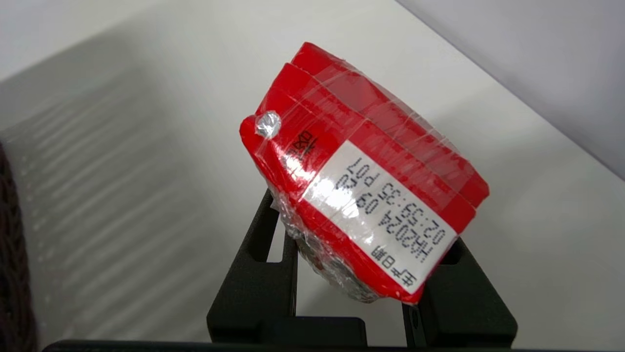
What's the range from the camera to pixel (584, 306), in cm? Just the number.

12.0

Say which is more distant from the camera: pixel (455, 49) or pixel (489, 256).

pixel (455, 49)

Could you estimate how far pixel (141, 15) is from the camera, in cm? Just the number.

25.4

Pixel (209, 191) to pixel (185, 73), how far, in cm? Just the number.

9.7

Depth estimate for pixel (209, 191), please. Report lengths in cm. Just the number.

16.6

